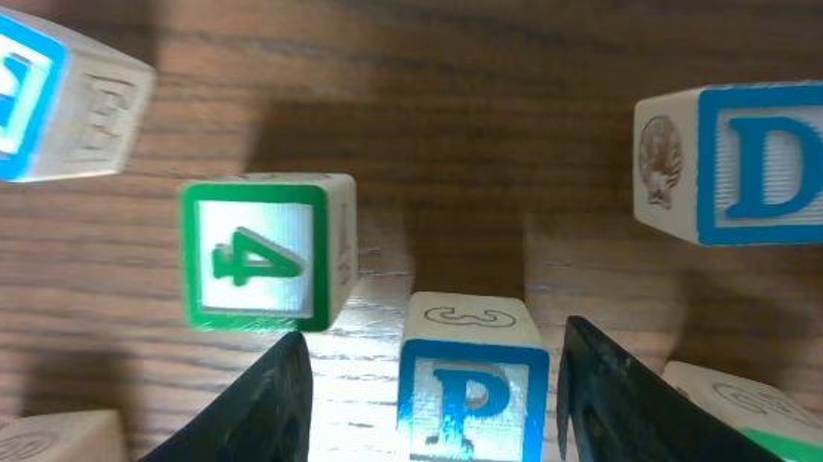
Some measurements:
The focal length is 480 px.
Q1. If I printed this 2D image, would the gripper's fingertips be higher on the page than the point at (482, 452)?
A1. Yes.

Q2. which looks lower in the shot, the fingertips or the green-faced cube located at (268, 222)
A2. The fingertips.

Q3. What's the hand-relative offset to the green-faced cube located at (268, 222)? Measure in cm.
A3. Left 3.0 centimetres, up 2.6 centimetres, forward 1.2 centimetres.

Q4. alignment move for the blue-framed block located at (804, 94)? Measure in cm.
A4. Right 7.0 centimetres, up 5.1 centimetres.

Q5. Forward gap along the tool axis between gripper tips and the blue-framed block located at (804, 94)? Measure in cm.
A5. Around 1.6 centimetres.

